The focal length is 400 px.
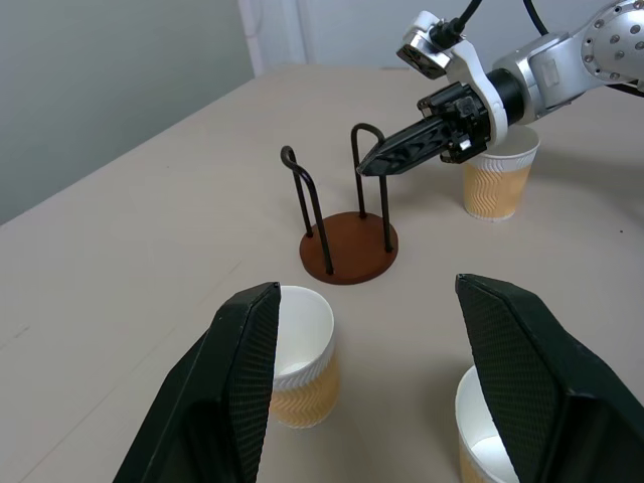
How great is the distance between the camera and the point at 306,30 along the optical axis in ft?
2.99

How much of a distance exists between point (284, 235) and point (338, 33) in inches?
26.02

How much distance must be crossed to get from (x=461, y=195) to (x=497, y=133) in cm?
11.6

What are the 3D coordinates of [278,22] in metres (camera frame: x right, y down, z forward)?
(-0.104, -0.519, 0.925)

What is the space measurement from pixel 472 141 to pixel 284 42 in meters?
0.78

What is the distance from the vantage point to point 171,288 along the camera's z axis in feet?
1.26

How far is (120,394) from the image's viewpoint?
0.979 ft

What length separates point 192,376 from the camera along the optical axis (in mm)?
66

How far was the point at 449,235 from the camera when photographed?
0.38 m

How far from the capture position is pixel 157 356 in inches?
12.62

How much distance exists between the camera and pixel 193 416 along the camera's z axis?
62 millimetres

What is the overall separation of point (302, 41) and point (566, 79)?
0.76 meters

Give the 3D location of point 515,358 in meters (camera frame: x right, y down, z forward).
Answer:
(0.036, 0.022, 0.074)

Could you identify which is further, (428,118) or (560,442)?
(428,118)

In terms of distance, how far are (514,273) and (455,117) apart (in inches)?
5.46

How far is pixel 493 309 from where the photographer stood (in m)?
0.08

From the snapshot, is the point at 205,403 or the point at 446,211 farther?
the point at 446,211

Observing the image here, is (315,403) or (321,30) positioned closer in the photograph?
(315,403)

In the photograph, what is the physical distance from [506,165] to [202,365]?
32.2cm

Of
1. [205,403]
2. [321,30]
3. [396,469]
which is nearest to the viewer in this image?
[205,403]

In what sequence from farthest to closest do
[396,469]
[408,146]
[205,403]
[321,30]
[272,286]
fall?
[321,30]
[408,146]
[396,469]
[272,286]
[205,403]

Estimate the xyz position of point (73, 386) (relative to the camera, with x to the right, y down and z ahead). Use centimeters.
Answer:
(-19.8, 11.5, 31.1)

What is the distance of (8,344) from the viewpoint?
358mm
